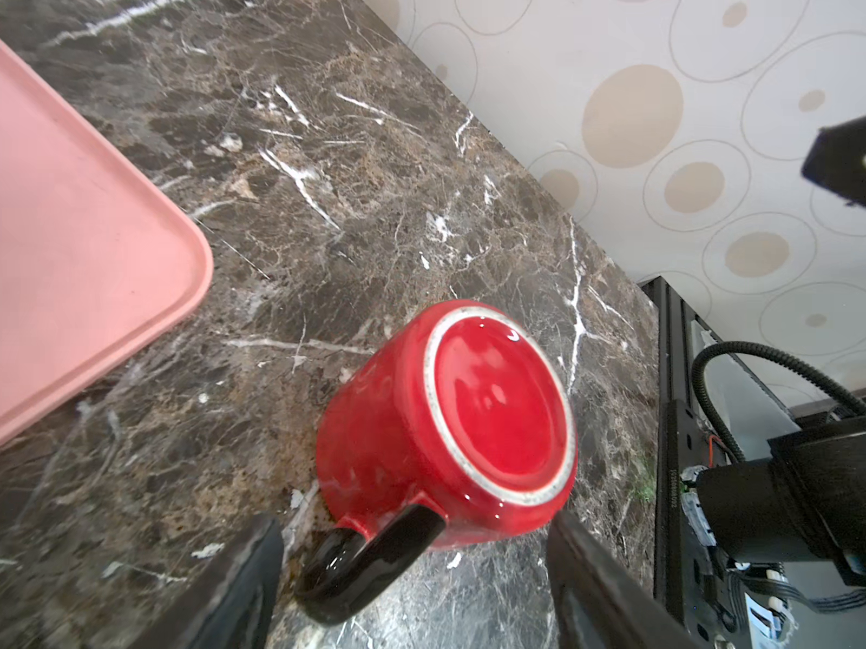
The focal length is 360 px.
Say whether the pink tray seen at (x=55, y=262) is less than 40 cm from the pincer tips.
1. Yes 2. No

1.

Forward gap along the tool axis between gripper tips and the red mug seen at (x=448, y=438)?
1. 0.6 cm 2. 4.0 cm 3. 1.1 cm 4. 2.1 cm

4.

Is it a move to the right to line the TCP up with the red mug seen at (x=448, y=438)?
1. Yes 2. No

1.

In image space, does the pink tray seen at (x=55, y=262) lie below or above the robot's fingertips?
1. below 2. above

2.

